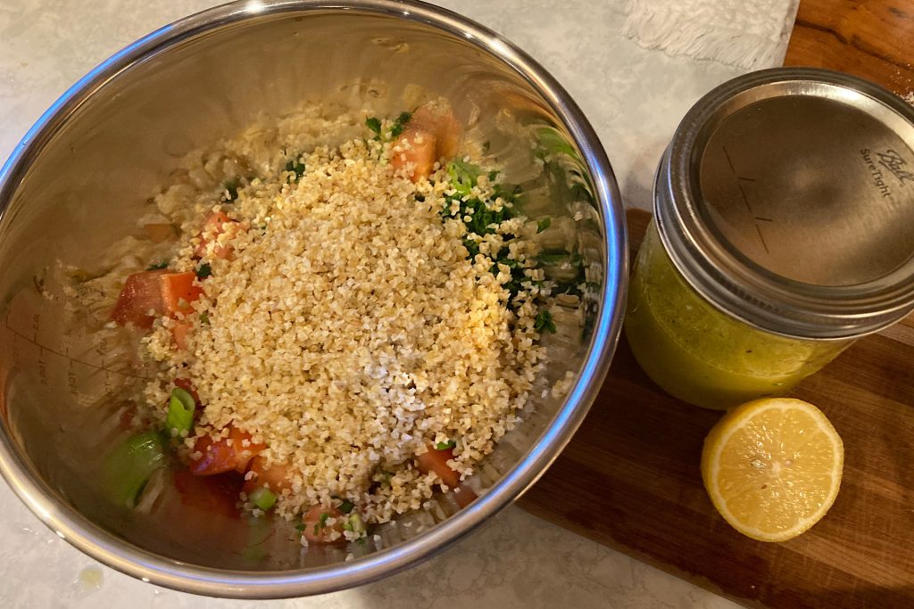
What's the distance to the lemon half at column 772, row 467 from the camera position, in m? Approx. 0.319 metres
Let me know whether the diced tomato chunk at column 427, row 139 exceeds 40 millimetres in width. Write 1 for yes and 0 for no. 0
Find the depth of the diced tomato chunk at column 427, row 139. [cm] Approx. 37.2 centimetres
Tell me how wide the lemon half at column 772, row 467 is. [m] Approx. 0.054 metres
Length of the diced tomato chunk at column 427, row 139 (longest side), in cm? Approx. 3.5 centimetres
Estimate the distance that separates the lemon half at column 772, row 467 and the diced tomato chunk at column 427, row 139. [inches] Approx. 7.7 inches
